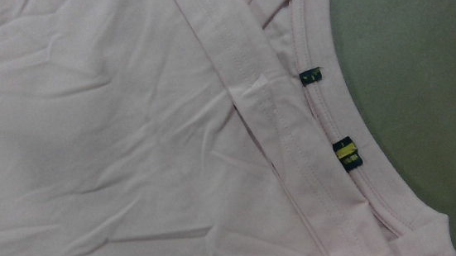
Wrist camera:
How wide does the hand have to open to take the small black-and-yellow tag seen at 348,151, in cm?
1.2 centimeters
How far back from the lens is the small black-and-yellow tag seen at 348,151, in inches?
8.8 inches
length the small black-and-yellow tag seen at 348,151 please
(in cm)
1.8 centimeters
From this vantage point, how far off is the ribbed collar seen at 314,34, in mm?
228 millimeters
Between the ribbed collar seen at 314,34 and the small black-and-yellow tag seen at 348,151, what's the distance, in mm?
73 millimeters
